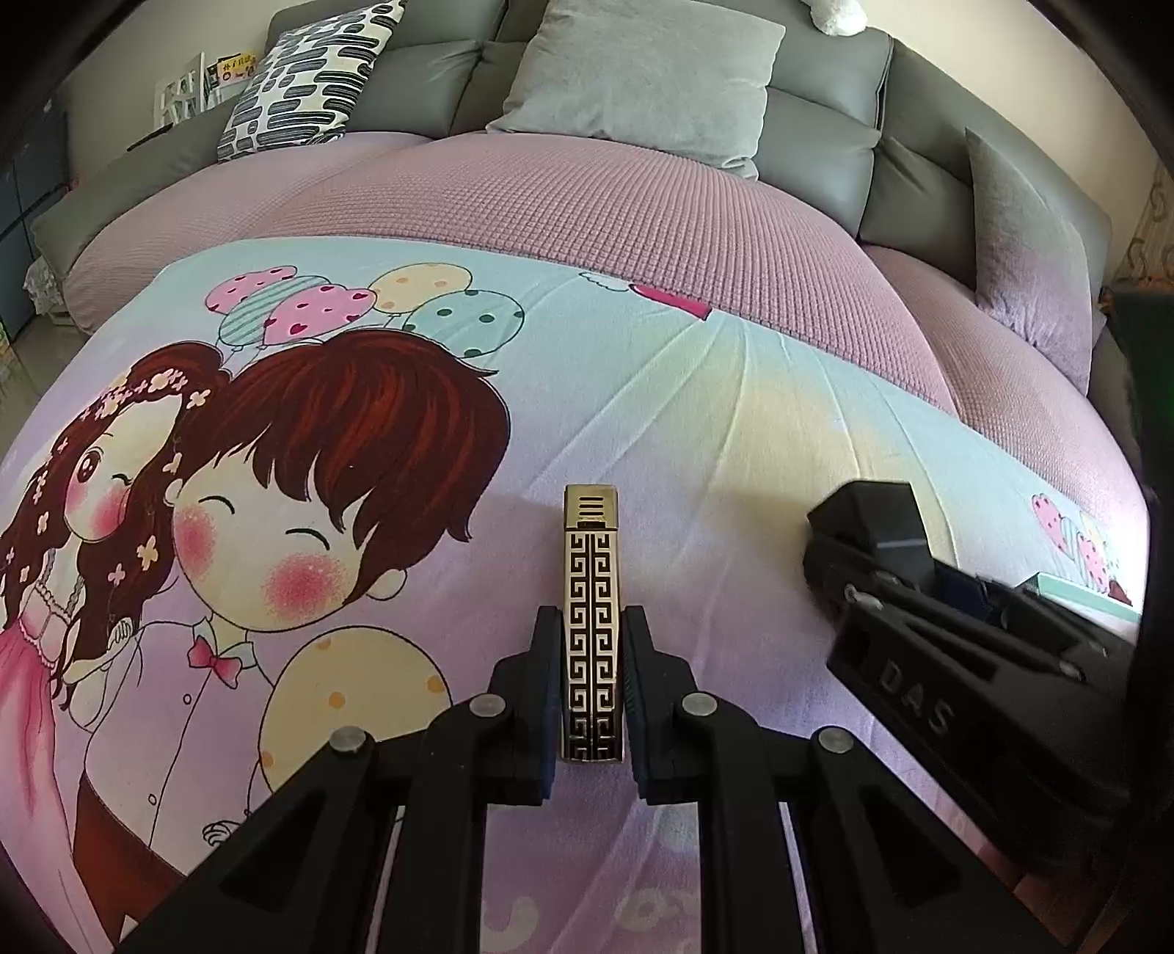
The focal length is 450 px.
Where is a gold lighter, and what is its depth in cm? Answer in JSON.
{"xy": [591, 602], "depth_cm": 11.5}
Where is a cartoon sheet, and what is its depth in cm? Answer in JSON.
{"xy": [661, 411], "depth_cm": 18.4}
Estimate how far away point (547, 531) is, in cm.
14.6
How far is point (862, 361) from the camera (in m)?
0.278
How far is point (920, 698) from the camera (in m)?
0.062
